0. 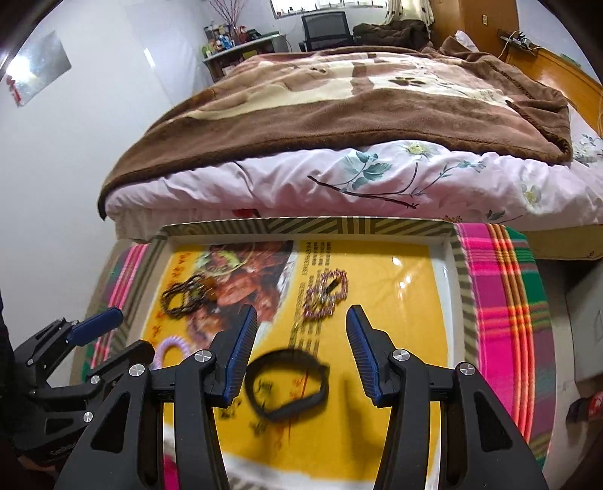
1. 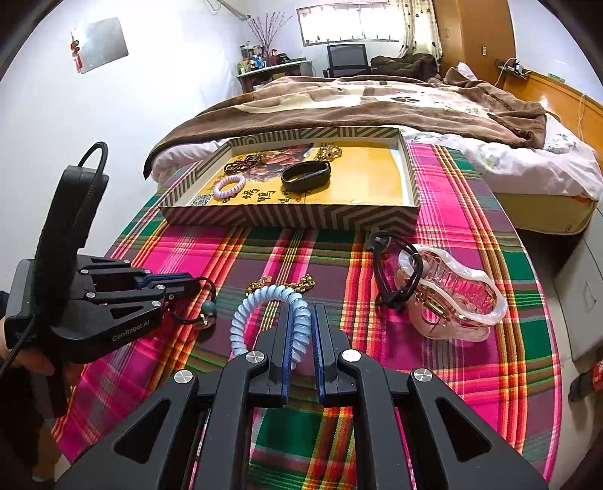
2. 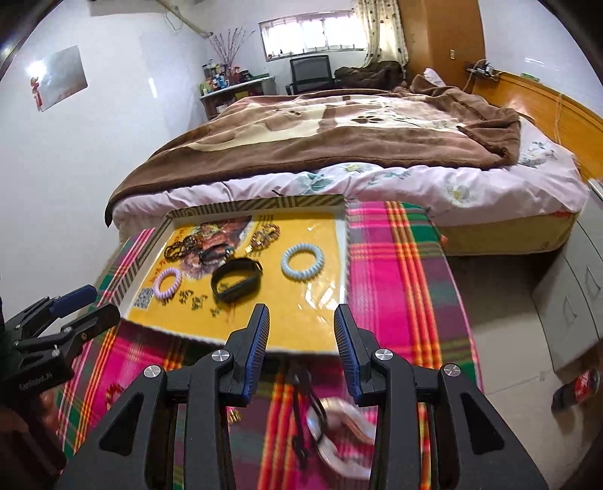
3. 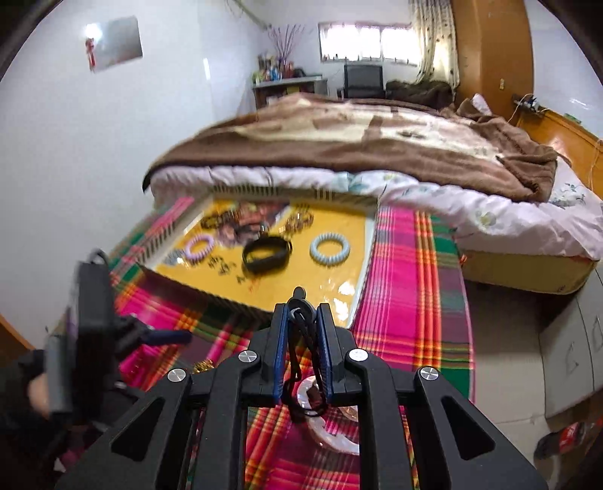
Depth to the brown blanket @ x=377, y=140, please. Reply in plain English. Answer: Seen from the camera, the brown blanket @ x=377, y=140 lies at a depth of 74.9cm.
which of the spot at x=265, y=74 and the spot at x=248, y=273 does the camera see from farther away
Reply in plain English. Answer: Of the spot at x=265, y=74 and the spot at x=248, y=273, the one with the larger depth is the spot at x=265, y=74.
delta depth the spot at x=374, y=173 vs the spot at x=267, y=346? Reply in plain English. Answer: With the spot at x=267, y=346 set to zero depth, the spot at x=374, y=173 sits at 48.5cm.
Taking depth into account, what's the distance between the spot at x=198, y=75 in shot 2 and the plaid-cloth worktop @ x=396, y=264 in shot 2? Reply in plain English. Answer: The straight-line distance between the spot at x=198, y=75 in shot 2 and the plaid-cloth worktop @ x=396, y=264 in shot 2 is 275.5cm.
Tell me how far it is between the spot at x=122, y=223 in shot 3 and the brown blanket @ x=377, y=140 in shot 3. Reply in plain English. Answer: The distance from the spot at x=122, y=223 in shot 3 to the brown blanket @ x=377, y=140 in shot 3 is 150.8cm.
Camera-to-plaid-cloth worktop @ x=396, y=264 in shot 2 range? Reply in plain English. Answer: The camera is separated from the plaid-cloth worktop @ x=396, y=264 in shot 2 by 26.6cm.
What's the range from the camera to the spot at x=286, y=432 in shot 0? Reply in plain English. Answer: The depth of the spot at x=286, y=432 in shot 0 is 13.8cm.
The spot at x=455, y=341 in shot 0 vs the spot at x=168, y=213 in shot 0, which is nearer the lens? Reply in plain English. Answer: Of the two, the spot at x=455, y=341 in shot 0 and the spot at x=168, y=213 in shot 0, the one nearest the camera is the spot at x=455, y=341 in shot 0.
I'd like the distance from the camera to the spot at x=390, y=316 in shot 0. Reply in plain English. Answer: The spot at x=390, y=316 in shot 0 is at a depth of 17.3cm.
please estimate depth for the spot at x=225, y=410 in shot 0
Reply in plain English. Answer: The spot at x=225, y=410 in shot 0 lies at roughly 15.5cm from the camera.
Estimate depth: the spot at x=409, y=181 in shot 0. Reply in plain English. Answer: The camera's distance to the spot at x=409, y=181 in shot 0 comes out to 33.9cm.
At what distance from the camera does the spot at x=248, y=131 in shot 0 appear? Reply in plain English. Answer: The camera is separated from the spot at x=248, y=131 in shot 0 by 50.4cm.
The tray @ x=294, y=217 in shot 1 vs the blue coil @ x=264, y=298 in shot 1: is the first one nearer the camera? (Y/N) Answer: N
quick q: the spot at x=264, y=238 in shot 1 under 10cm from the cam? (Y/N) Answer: N
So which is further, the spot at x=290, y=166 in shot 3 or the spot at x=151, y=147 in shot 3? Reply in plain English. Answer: Between the spot at x=290, y=166 in shot 3 and the spot at x=151, y=147 in shot 3, the more distant from the lens is the spot at x=151, y=147 in shot 3.
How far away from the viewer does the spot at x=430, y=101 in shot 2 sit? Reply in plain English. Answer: The spot at x=430, y=101 in shot 2 is at a depth of 107.2cm.
